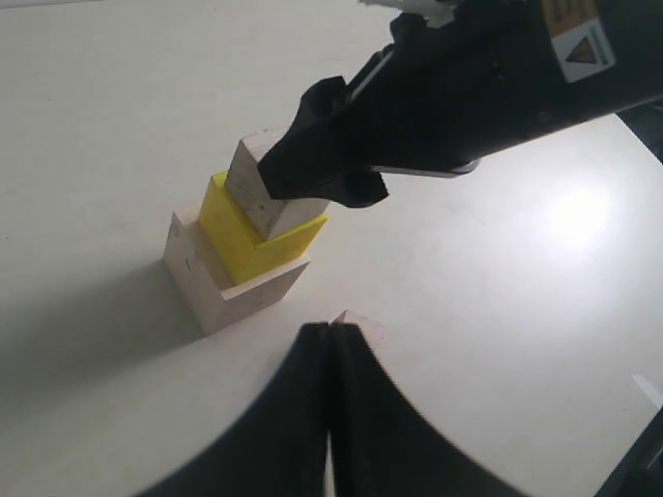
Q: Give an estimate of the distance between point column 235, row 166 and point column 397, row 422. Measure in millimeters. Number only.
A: 256
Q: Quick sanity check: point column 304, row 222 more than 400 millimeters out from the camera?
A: No.
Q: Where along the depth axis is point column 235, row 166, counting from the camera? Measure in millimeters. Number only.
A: 314
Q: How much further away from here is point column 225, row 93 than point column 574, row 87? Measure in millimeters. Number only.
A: 406
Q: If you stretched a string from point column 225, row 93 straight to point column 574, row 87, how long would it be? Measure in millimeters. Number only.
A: 462
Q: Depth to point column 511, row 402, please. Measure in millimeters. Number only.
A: 497
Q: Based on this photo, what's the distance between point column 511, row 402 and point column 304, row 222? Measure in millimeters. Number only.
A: 303
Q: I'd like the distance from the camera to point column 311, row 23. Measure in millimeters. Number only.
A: 694
